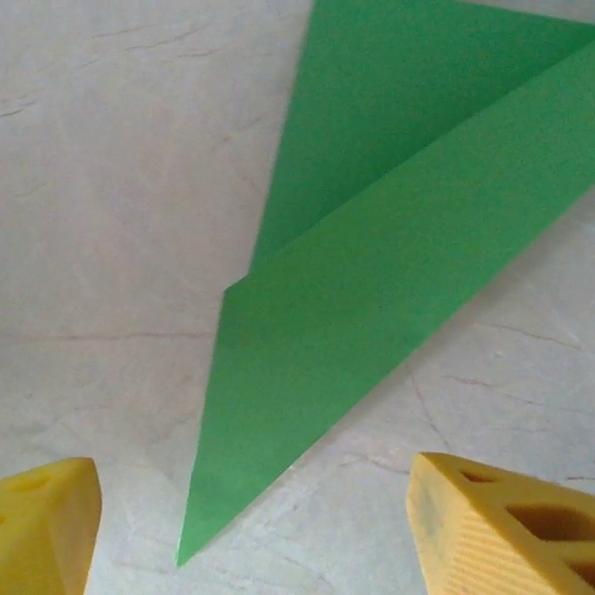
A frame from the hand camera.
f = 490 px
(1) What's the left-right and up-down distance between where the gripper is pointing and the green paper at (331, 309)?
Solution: To aim the arm at the green paper at (331, 309), jog it 0.023 m right and 0.008 m up.
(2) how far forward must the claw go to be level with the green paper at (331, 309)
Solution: In the gripper's forward direction, the gap from the tips to the green paper at (331, 309) measures 0.056 m.
